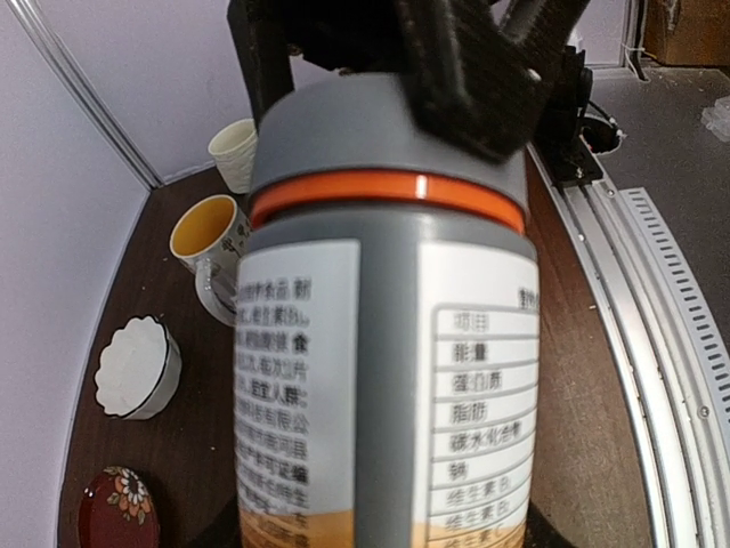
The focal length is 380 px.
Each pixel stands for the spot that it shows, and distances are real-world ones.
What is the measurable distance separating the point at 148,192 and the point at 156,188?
0.03 meters

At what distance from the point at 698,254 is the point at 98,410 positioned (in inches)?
31.33

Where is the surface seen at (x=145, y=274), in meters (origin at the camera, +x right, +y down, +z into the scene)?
(-0.377, -0.019, 0.555)

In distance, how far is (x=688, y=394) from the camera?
0.26 m

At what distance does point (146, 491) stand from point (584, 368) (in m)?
0.47

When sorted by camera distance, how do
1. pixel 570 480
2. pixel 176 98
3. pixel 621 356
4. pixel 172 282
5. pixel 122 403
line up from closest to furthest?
pixel 570 480
pixel 621 356
pixel 122 403
pixel 172 282
pixel 176 98

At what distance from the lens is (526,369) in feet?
0.17

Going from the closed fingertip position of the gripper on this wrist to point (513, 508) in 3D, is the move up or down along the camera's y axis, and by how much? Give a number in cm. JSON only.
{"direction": "up", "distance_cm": 2.0}

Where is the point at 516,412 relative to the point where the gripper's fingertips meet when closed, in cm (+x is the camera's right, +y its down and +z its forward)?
(1.9, -3.5, -4.4)

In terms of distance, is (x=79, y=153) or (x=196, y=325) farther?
(x=79, y=153)

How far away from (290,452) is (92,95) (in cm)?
84.8

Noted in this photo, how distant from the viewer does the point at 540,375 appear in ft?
1.06

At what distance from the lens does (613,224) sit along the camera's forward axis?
382 mm

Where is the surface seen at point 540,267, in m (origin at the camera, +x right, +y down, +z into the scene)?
(0.174, -0.019, 0.382)

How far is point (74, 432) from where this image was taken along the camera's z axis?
0.42m

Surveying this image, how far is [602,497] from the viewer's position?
9.75 inches

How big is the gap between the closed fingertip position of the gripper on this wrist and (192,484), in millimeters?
358

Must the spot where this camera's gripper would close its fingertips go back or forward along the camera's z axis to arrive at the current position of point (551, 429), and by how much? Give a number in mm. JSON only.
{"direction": "forward", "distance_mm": 200}

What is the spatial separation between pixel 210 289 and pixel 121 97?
55.8 centimetres

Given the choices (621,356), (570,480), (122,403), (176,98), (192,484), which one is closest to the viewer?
(570,480)

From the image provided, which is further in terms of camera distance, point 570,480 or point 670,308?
point 670,308

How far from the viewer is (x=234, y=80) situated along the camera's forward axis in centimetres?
59.3

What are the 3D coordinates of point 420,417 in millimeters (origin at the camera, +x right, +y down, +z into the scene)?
(5, 15, 42)

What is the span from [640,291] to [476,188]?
1.252 feet

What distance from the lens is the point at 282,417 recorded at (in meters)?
0.05

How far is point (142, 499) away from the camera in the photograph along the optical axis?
335mm

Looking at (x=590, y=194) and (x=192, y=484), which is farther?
(x=590, y=194)
